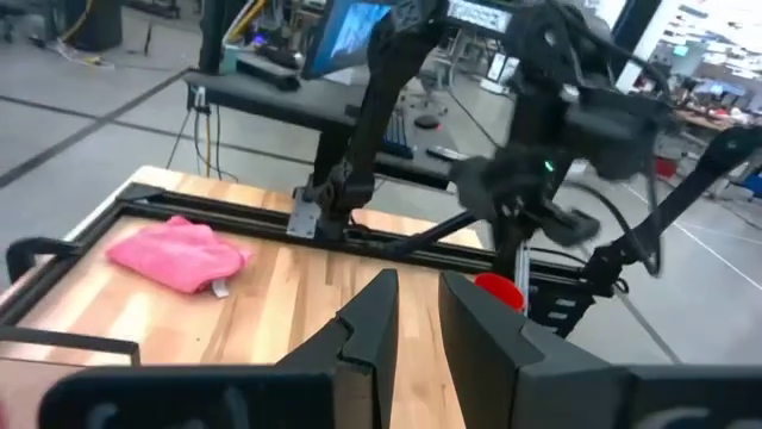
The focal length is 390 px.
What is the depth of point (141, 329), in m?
0.505
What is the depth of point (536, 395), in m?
0.052
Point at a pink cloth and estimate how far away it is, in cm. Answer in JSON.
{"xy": [179, 253], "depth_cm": 57.4}
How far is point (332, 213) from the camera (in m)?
0.720
